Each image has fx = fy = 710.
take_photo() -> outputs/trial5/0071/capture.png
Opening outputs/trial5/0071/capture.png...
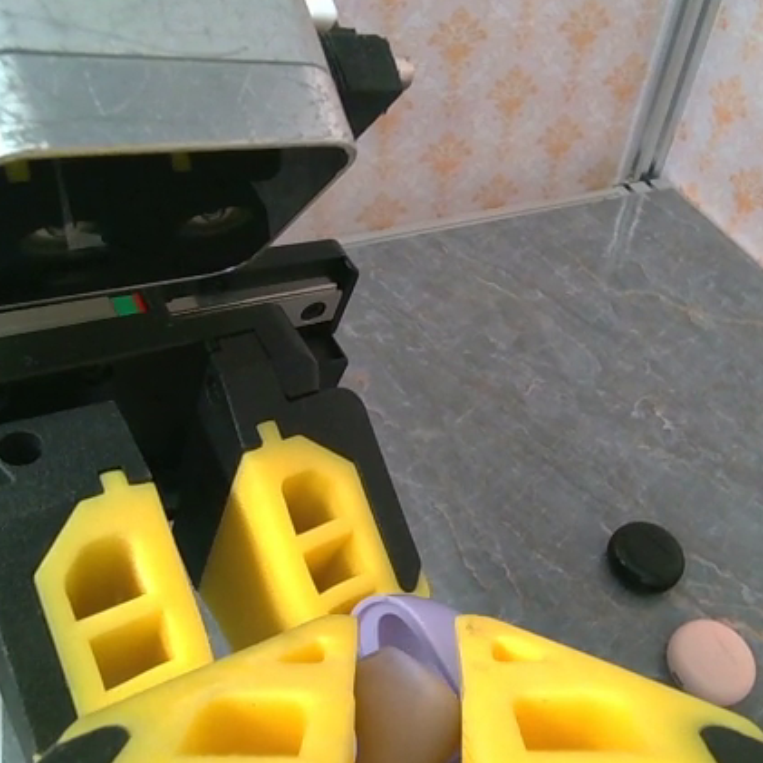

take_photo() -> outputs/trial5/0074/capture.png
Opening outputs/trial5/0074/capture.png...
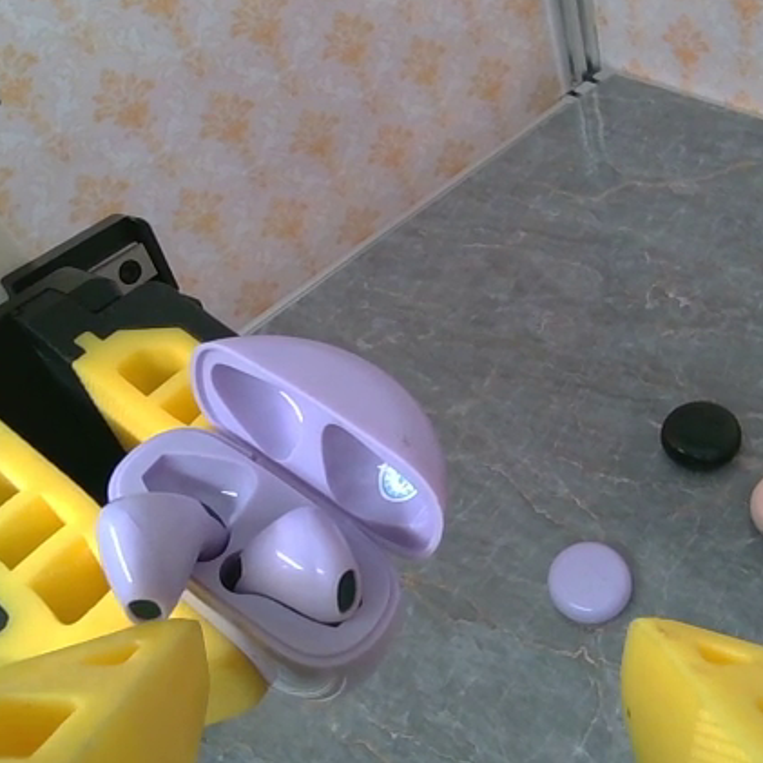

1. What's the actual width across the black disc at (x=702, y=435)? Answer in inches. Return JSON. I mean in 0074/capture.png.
{"answer_in": 1.9}
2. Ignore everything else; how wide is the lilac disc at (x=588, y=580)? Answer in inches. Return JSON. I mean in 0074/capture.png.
{"answer_in": 2.0}
